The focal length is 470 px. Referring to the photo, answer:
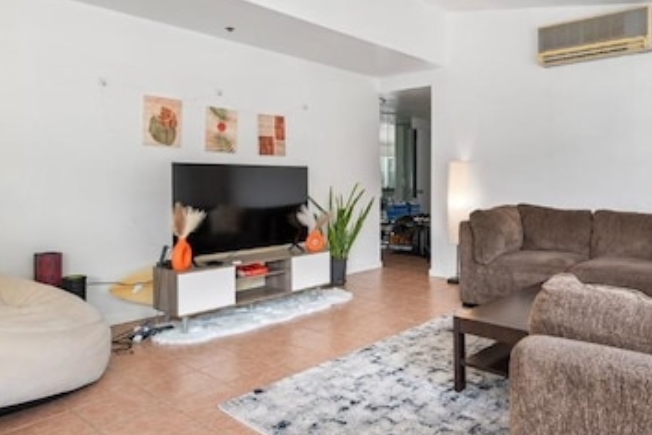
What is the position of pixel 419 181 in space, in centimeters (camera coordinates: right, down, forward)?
(204, -77, 964)

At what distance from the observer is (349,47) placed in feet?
14.6

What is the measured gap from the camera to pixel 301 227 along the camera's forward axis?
4568 millimetres

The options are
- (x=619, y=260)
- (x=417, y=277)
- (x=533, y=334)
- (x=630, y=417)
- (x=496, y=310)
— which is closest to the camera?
(x=630, y=417)

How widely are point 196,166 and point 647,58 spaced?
4.03 m

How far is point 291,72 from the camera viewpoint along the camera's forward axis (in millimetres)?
5031

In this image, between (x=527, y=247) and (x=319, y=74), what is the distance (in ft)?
9.72

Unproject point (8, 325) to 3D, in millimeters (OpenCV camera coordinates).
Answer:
(-1465, 505, 2613)

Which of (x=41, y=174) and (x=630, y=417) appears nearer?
(x=630, y=417)

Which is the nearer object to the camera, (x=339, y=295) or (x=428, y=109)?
(x=339, y=295)

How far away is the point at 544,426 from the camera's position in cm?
100

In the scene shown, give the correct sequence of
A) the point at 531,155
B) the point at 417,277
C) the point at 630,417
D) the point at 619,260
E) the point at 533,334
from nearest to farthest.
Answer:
the point at 630,417
the point at 533,334
the point at 619,260
the point at 531,155
the point at 417,277

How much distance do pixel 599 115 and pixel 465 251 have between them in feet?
6.17

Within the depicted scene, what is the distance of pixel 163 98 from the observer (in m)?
4.21

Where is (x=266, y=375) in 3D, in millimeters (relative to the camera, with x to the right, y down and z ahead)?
(-306, 914, 2895)

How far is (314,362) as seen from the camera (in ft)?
9.89

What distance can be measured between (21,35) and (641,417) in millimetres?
4121

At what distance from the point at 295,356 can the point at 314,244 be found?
1.47 metres

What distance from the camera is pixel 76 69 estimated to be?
3794mm

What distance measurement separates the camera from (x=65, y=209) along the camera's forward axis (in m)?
3.83

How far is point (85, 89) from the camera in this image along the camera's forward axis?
3.84m

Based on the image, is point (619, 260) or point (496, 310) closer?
point (496, 310)

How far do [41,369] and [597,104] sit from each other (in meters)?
4.59
